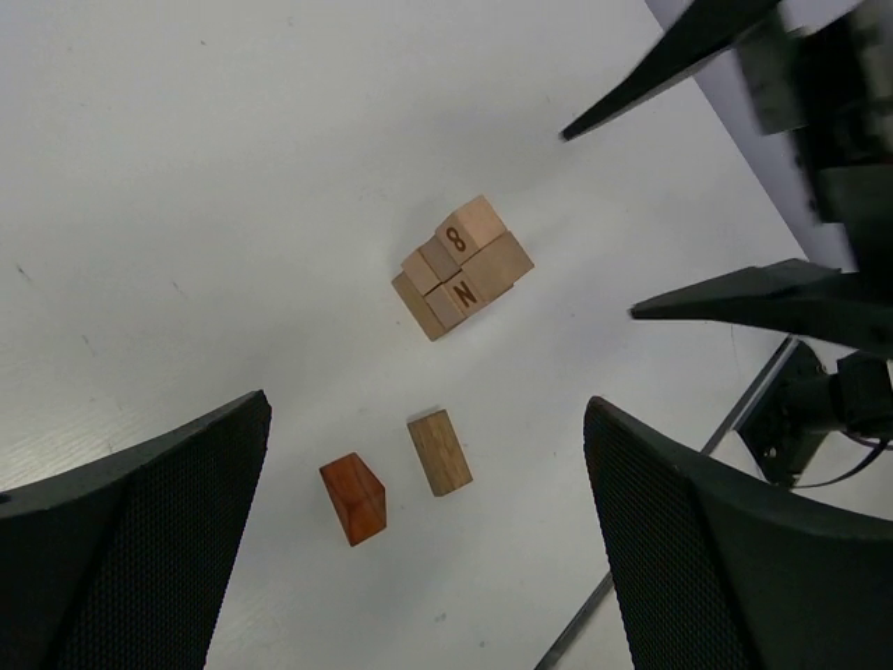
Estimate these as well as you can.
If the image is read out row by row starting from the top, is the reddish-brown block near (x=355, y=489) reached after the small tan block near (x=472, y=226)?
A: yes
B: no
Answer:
A
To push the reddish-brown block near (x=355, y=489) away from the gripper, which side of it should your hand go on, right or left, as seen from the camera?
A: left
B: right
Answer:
B
